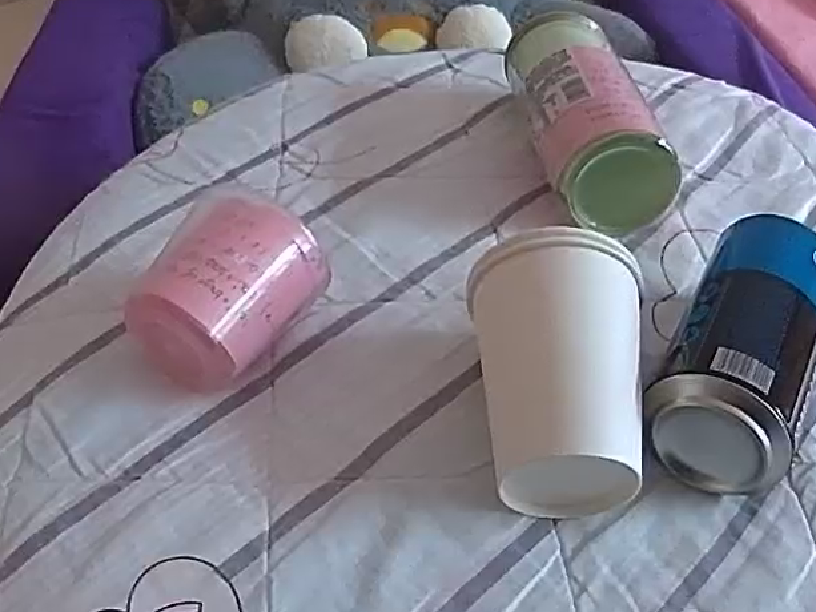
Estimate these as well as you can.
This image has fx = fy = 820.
Input: Is the pink cup near (241, 265) too wide to be grasped by fingers that can open only to 40 mm? Answer yes or no.
Output: Yes.
Input: Which way must the blue-black can move to be centred horizontally in the photo, right or left?
Output: left
Input: In terms of the image's left and right, which way does the pink cup near (241, 265) go to reach the white paper cup near (551, 301)?
Output: right
